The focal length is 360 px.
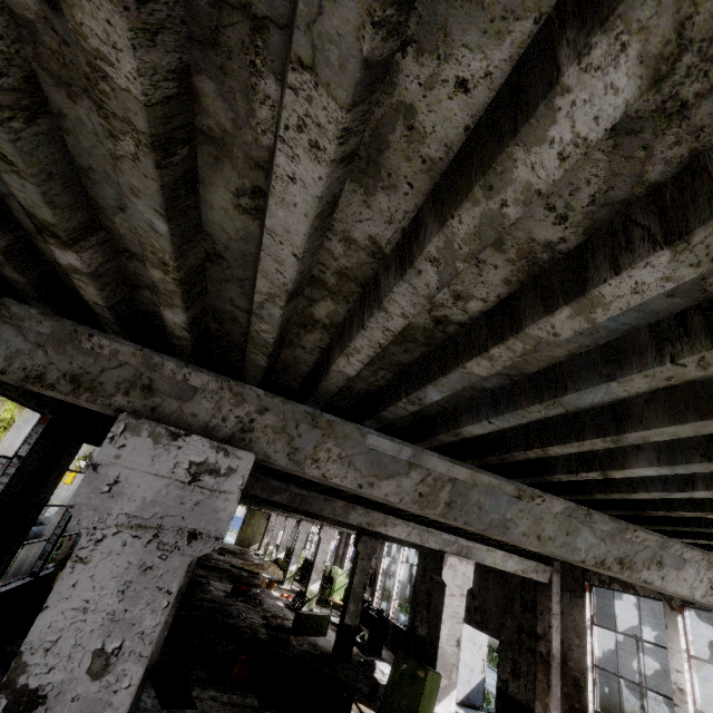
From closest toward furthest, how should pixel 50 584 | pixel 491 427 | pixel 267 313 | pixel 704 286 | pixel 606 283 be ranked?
pixel 606 283, pixel 704 286, pixel 267 313, pixel 491 427, pixel 50 584

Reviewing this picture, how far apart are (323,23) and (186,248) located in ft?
3.80

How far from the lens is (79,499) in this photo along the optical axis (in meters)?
1.91

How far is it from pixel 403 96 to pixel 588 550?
353 centimetres

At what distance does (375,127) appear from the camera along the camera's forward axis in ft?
3.39

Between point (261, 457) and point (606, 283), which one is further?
point (261, 457)

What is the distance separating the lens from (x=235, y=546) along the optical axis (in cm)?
3709

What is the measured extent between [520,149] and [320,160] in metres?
0.51

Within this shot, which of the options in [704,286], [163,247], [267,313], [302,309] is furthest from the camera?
[302,309]

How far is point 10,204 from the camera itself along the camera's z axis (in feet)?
6.04

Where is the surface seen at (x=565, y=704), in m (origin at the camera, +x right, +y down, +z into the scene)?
(4.70, 7.84, 8.02)

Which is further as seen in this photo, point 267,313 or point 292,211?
point 267,313

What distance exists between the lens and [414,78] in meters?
0.90

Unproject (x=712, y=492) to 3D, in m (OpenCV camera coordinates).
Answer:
(2.38, 0.91, 2.38)

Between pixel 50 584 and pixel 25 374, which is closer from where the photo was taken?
pixel 25 374

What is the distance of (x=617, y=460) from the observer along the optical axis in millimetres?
2461

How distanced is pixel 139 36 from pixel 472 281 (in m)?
1.26

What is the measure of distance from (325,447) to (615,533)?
8.48ft

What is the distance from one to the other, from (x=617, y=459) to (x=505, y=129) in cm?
251

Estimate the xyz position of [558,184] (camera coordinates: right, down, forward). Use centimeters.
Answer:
(59, -50, 104)

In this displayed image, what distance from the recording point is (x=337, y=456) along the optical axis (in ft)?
8.25

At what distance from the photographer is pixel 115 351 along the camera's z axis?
2213 mm

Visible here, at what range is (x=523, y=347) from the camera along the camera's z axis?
1498mm
